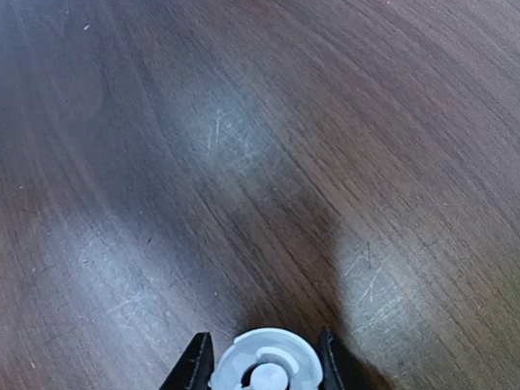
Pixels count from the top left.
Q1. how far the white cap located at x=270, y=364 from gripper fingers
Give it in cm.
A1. 1.2 cm

